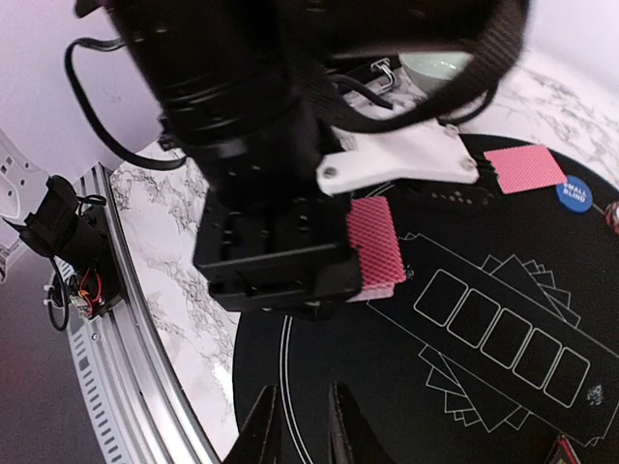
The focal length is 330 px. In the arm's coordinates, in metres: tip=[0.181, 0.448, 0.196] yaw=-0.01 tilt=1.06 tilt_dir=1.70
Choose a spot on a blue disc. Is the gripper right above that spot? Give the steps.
Blue disc: pixel (574, 195)
Spot straight below the gripper: (357, 413)
Gap right in the image ≈ 0.264 m
Gap up in the image ≈ 0.176 m
Image right, in the arm's axes = (cos(yaw), sin(yaw)) = (cos(-0.01), sin(-0.01)) = (1.000, -0.010)
Image up, in the arm's axes = (-sin(yaw), cos(yaw)) = (0.010, 1.000)
Move = gap right · image right + gap up · image up = 0.264 · (1.000, -0.010) + 0.176 · (0.010, 1.000) = (0.266, 0.173) m
Target = tip + move = (0.181, 0.448) + (0.266, 0.173) = (0.447, 0.621) m
Distance to move = √(0.266² + 0.173²) = 0.317 m
Lined up (within 0.02 m)? 0.317 ≥ 0.02, so no
